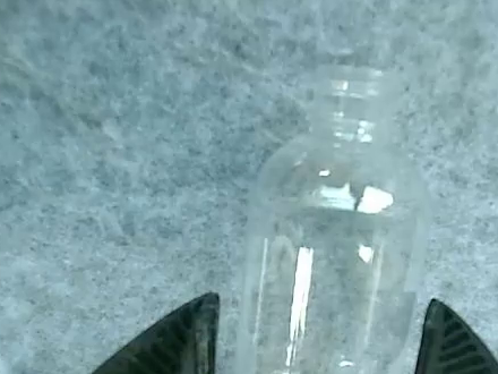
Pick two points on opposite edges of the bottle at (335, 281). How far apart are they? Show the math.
Actual size: about 4.8 cm
Endpoints: (246, 272), (415, 289)
Apparent size = sqrt((415 - 246)^2 + (289 - 272)^2) = 170 px
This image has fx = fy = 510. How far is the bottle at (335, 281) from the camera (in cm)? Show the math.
Depth = focal length * actual size / apparent size = 510 * 4.8 / 170 = 14.4 cm
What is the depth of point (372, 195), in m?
0.14
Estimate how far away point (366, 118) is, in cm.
13.0
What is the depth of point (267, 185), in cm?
13.3
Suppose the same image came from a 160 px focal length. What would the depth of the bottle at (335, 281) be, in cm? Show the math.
Depth = focal length * actual size / apparent size = 160 * 4.8 / 170 = 4.5 cm
